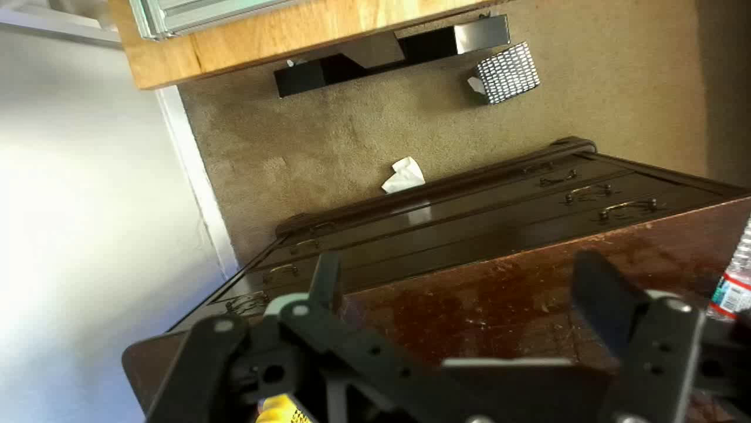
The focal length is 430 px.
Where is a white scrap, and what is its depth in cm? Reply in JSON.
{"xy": [405, 175], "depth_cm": 128.1}
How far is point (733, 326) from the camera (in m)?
0.112
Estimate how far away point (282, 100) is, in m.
1.297
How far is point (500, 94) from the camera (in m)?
1.169
